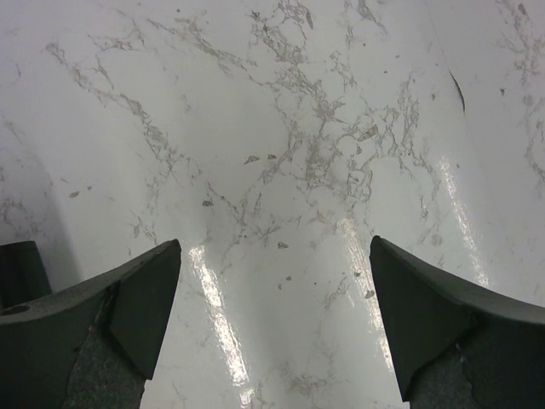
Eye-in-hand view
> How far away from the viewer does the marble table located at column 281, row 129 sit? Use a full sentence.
The camera sees the marble table located at column 281, row 129 at a depth of 342 mm.
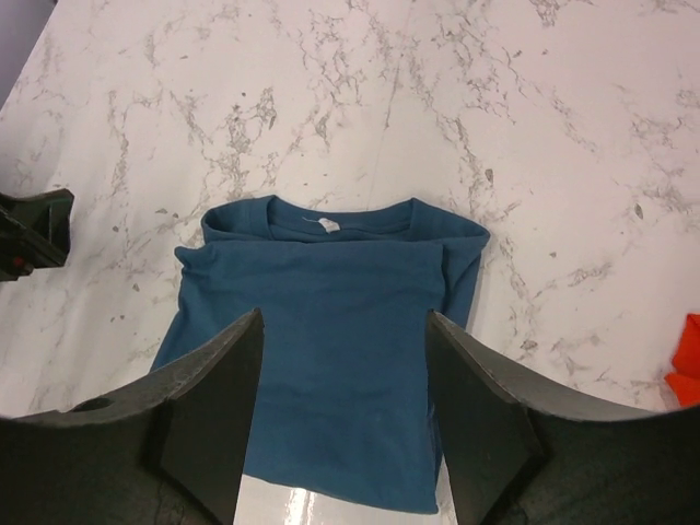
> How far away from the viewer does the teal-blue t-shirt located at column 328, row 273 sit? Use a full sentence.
The camera sees the teal-blue t-shirt located at column 328, row 273 at a depth of 389 mm.
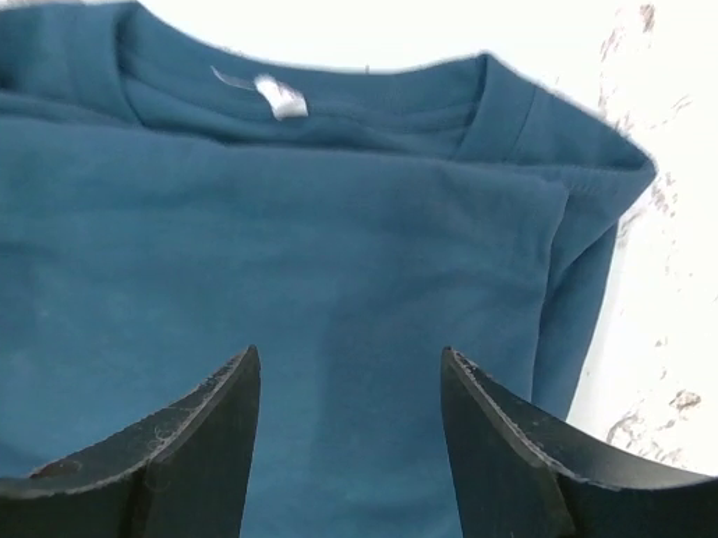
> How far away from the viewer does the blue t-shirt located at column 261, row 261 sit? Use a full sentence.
The camera sees the blue t-shirt located at column 261, row 261 at a depth of 208 mm.
